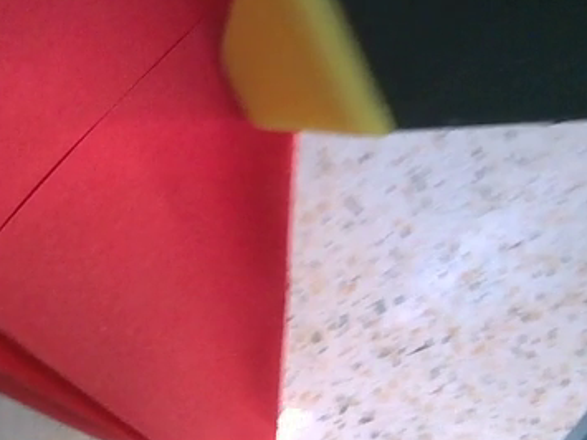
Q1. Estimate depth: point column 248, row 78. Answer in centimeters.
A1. The camera is 11.2 cm from point column 248, row 78.

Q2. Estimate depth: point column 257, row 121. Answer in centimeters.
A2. The camera is 11.9 cm from point column 257, row 121.

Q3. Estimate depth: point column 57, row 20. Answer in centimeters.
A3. The camera is 11.4 cm from point column 57, row 20.

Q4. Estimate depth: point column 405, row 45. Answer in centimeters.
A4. The camera is 8.3 cm from point column 405, row 45.

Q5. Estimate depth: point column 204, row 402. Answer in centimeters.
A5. The camera is 13.3 cm from point column 204, row 402.

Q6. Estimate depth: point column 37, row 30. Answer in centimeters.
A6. The camera is 11.3 cm from point column 37, row 30.

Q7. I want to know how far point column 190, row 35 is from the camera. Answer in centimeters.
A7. Looks like 12.0 cm.

